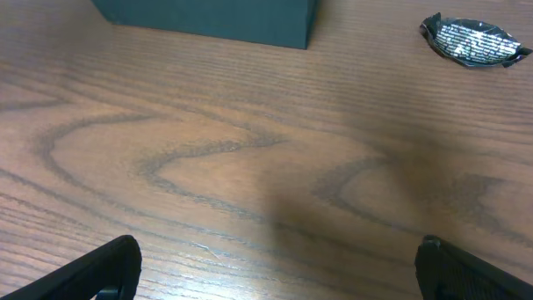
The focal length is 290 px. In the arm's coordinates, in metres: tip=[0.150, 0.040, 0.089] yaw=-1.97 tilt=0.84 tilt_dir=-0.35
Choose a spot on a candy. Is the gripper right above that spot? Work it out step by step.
Candy: pixel (473, 40)
Where the gripper would land: (286, 268)
Gap right in the image ≈ 0.152 m
Gap up in the image ≈ 0.168 m
Image right, in the arm's axes = (cos(yaw), sin(yaw)) = (cos(-1.97), sin(-1.97)) = (-0.389, -0.921)
Image up, in the arm's axes = (-sin(yaw), cos(yaw)) = (0.921, -0.389)
Move = gap right * image right + gap up * image up = 0.152 * (-0.389, -0.921) + 0.168 * (0.921, -0.389) = (0.096, -0.205) m
Target = tip + move = (0.150, 0.040) + (0.096, -0.205) = (0.246, -0.165) m
Distance to move = sqrt(0.096^2 + (-0.205)^2) = 0.226 m
Lined up (within 0.02 m)? 0.226 >= 0.02, so no
